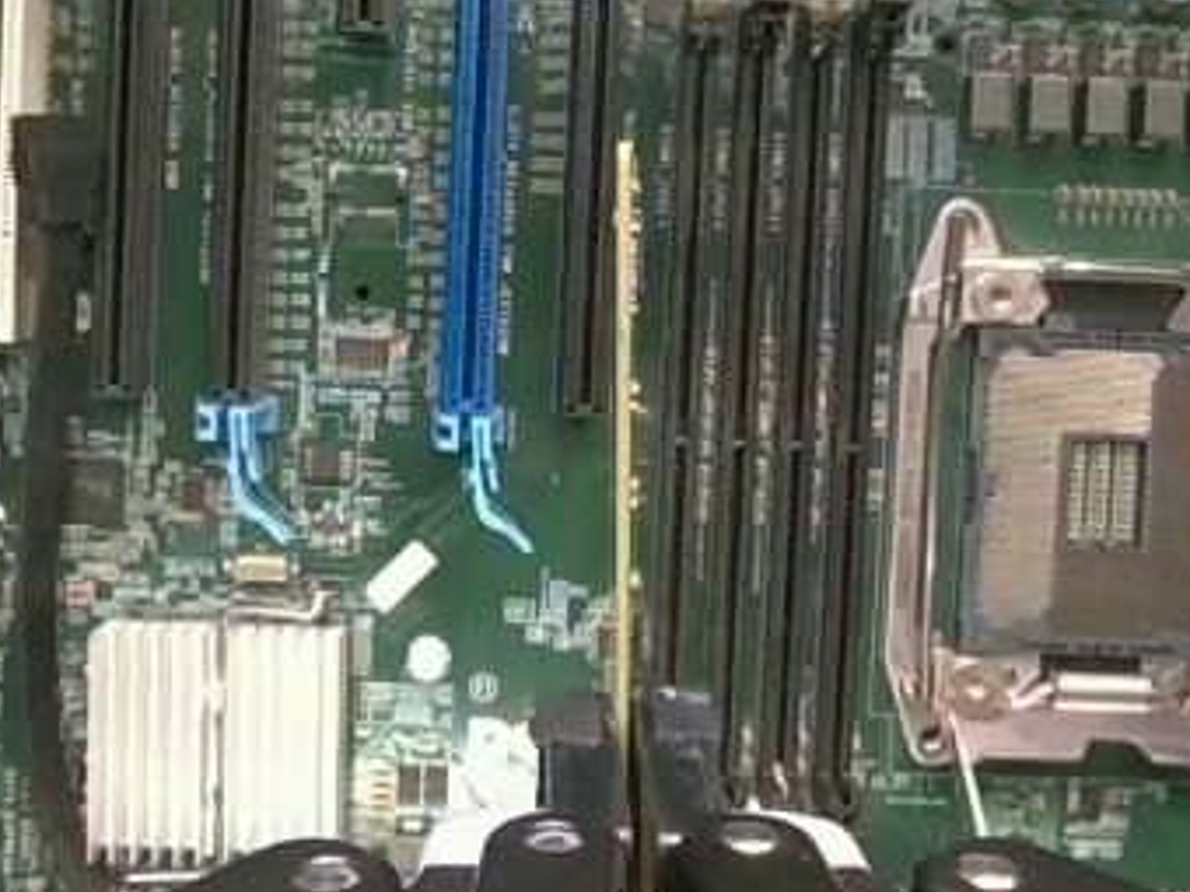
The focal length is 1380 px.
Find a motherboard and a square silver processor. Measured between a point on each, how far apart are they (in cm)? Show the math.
Motherboard: pixel (964, 71), depth ≈ 24.8 cm
Square silver processor: pixel (1111, 442), depth ≈ 24.9 cm
Offset in the image plane ≈ 7.2 cm
Depth offset = 24.9 − 24.8 = 0.1 cm
Straight-line distance = √(offset in the image plane² + depth offset²) = √(7.2² + 0.1²) = 7.2 cm
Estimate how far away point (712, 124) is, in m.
0.245
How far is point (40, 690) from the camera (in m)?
0.244
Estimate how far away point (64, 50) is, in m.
0.244
